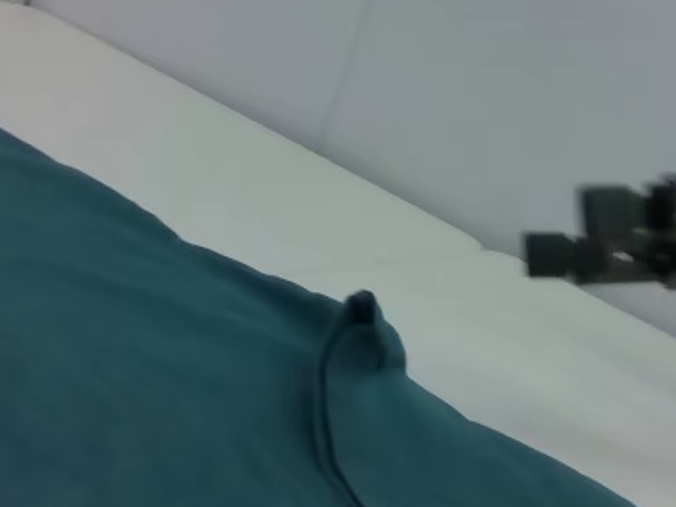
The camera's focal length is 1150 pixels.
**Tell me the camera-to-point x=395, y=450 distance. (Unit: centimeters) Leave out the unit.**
50.9

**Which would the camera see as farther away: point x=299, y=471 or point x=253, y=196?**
point x=253, y=196

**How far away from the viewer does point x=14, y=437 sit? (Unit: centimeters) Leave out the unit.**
42.0

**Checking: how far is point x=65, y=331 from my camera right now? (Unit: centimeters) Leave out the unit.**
51.5

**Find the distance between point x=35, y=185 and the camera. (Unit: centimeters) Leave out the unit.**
67.5

